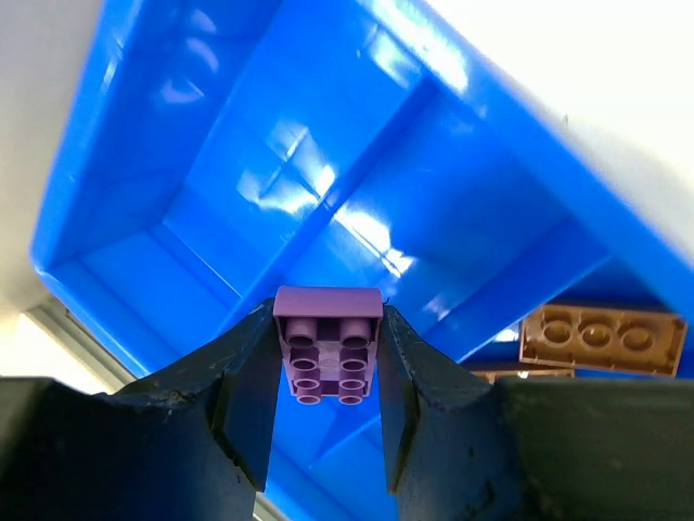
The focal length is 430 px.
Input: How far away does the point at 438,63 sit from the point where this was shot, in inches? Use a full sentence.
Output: From the lens, the point at 438,63 is about 4.4 in away.
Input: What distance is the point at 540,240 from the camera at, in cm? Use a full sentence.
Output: Along the camera's viewing axis, the point at 540,240 is 19.1 cm out.
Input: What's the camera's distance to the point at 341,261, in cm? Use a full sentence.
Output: The point at 341,261 appears at a camera distance of 23.3 cm.
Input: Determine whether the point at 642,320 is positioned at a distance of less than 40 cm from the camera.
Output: yep
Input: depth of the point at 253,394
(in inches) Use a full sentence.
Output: The camera is separated from the point at 253,394 by 3.9 in.
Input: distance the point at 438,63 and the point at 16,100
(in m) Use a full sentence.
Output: The 3D distance between the point at 438,63 and the point at 16,100 comes to 0.260 m.
